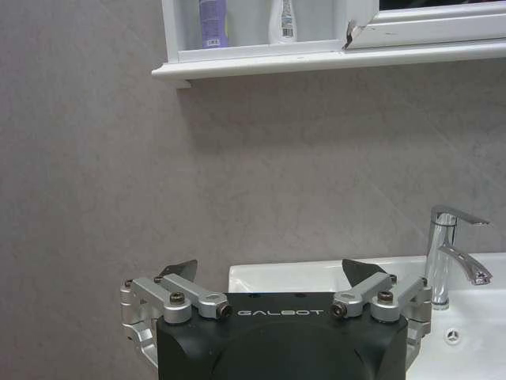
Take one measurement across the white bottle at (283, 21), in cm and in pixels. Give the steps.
True size ≈ 4.3 cm
Edge pixels: (269, 21), (296, 21)
Size in the image = 296 − 269 = 27 px
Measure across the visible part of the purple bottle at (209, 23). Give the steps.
True size ≈ 4.1 cm
Edge pixels: (201, 24), (225, 23)
Size in the image = √((225 − 201)² + (24 − 23)²) = 24 px
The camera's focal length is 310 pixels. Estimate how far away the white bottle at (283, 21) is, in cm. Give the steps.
Distance = focal length × true size ÷ size in the image = 310 × 4.3 ÷ 27 = 49.4 cm
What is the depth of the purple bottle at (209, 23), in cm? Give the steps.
Distance = focal length × true size ÷ size in the image = 310 × 4.1 ÷ 24 = 53.0 cm
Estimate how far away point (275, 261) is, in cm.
66.1
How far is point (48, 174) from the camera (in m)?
0.641
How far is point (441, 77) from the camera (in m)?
0.577
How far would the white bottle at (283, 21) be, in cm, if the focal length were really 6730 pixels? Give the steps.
Distance = focal length × true size ÷ size in the image = 6730 × 4.3 ÷ 27 = 1071.8 cm
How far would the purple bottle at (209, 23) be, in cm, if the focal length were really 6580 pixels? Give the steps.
Distance = focal length × true size ÷ size in the image = 6580 × 4.1 ÷ 24 = 1124.1 cm
